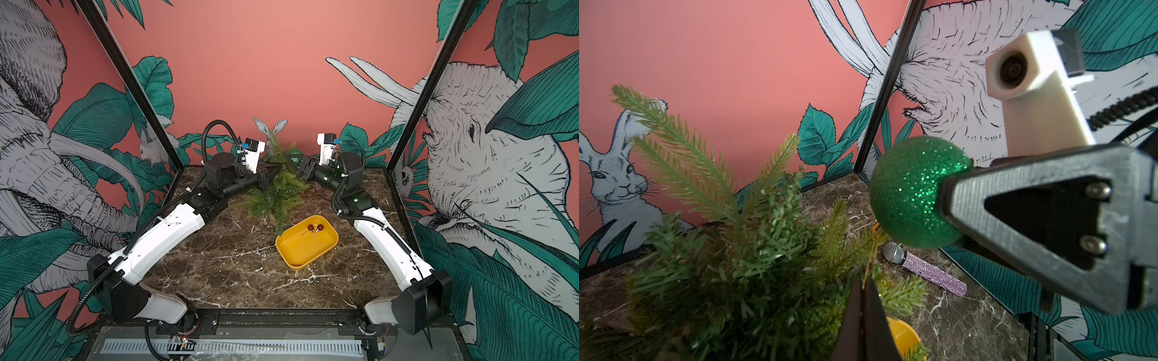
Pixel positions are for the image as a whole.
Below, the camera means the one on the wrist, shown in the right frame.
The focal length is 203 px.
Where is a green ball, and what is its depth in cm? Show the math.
Location: (911, 192)
Edges: (911, 246), (926, 136)
Apparent size = sqrt((926 - 911)**2 + (246 - 136)**2) = 111 px
True size ~ 4.8 cm
Distance from the camera = focal length * true size / apparent size = 203 * 4.8 / 111 = 8.8 cm
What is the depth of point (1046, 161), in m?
0.074
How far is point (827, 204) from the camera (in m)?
0.672
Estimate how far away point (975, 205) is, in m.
0.072
